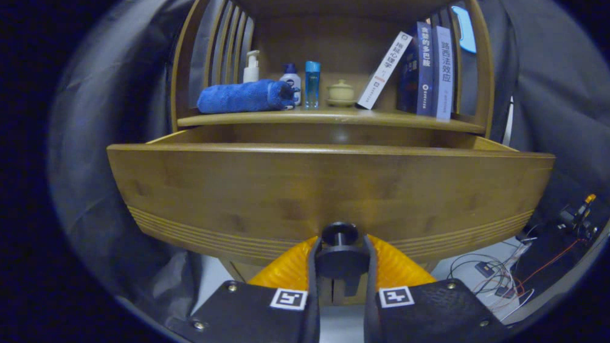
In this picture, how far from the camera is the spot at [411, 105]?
40.2 centimeters.
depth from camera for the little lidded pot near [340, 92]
50.2 centimeters.
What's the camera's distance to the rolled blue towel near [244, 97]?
34.3 centimeters.
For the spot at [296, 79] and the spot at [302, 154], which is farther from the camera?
The spot at [296, 79].
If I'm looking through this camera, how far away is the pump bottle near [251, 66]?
48.6 centimeters.
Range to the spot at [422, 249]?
14.8 centimeters.
